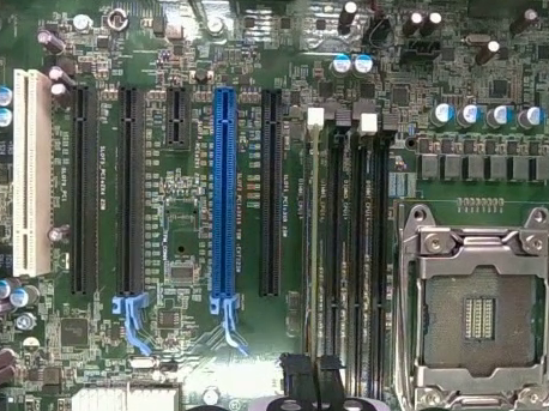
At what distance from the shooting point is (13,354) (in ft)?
0.69

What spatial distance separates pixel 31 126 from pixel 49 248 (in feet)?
0.17

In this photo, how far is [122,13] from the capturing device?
0.702ft

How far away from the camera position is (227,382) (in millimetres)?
211

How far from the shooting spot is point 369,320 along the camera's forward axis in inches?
8.26

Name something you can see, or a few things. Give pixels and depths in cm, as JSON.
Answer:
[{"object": "thin edge-on strip", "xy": [315, 242], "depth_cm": 21.0}, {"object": "empty processor socket", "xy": [486, 314], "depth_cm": 20.9}]

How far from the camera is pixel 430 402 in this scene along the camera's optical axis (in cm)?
20.6

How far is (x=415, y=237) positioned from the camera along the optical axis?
8.27 inches

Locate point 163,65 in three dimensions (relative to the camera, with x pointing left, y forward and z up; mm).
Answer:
(49, 214, 62)

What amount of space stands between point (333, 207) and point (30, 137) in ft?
0.43

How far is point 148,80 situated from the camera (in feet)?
0.70

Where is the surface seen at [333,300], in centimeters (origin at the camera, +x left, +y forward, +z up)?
(-2.7, 21.0, -4.3)

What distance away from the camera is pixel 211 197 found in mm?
213

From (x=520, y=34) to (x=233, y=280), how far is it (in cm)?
17.3

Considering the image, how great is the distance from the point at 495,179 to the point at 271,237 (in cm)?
10.4
